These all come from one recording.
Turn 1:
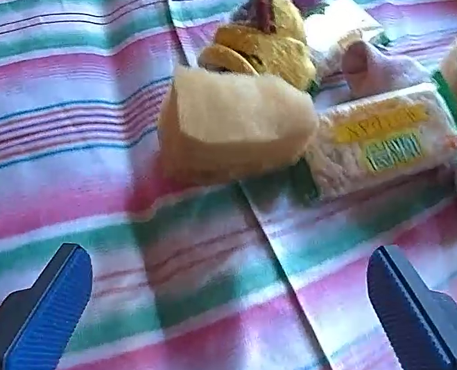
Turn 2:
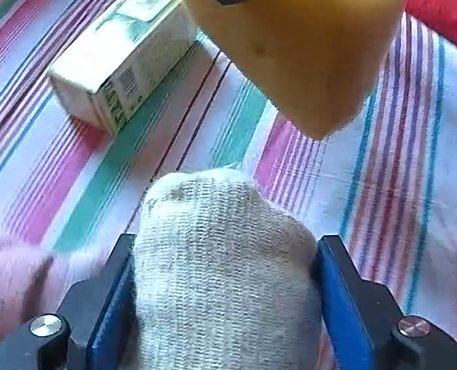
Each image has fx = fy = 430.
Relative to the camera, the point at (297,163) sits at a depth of 16.6 cm.
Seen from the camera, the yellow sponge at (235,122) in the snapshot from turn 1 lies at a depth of 17.3 cm.
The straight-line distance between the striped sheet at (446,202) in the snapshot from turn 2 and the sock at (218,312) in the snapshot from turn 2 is 10.6 cm.
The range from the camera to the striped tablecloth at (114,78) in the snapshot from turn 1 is 25.1 cm.
